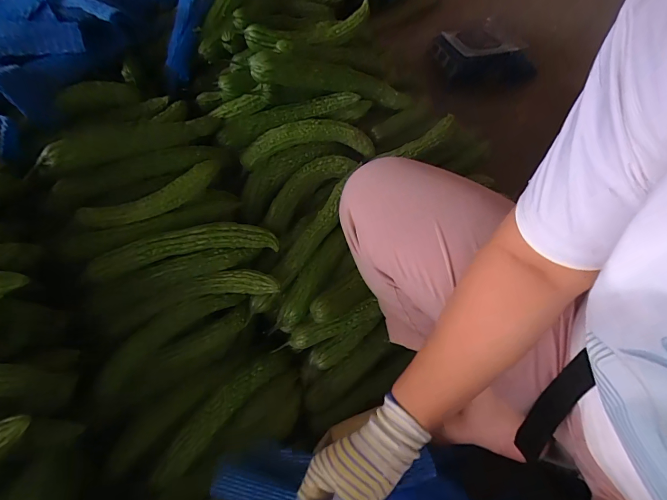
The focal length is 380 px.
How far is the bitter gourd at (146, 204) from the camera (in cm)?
60.3
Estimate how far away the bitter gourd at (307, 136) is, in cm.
69.7
